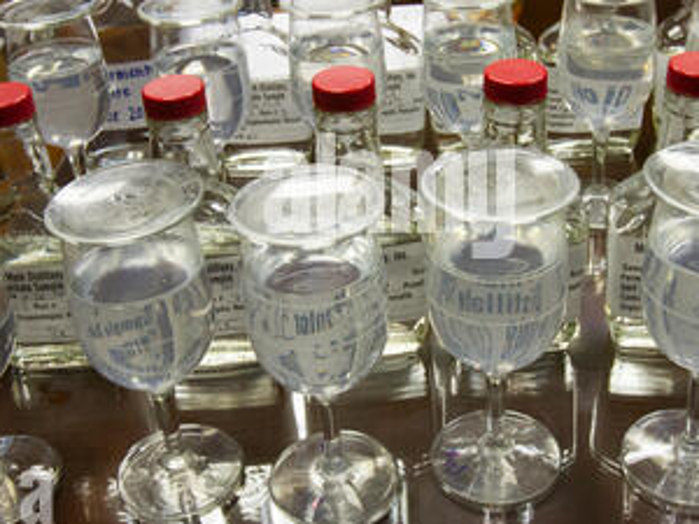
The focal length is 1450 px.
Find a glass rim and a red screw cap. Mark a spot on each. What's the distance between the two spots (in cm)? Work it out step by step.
Glass rim: pixel (488, 217), depth ≈ 54.4 cm
Red screw cap: pixel (1, 105), depth ≈ 61.4 cm
Offset in the image plane ≈ 20.7 cm
Depth offset = 61.4 − 54.4 = 7.0 cm
Total distance = √(offset in the image plane² + depth offset²) = √(20.7² + 7.0²) = 21.9 cm
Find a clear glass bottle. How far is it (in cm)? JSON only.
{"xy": [639, 201], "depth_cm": 64.3}
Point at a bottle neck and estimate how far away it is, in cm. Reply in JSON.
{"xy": [17, 175], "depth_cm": 64.7}
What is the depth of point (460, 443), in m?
0.634
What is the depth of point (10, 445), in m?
0.648
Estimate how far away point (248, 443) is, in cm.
64.4
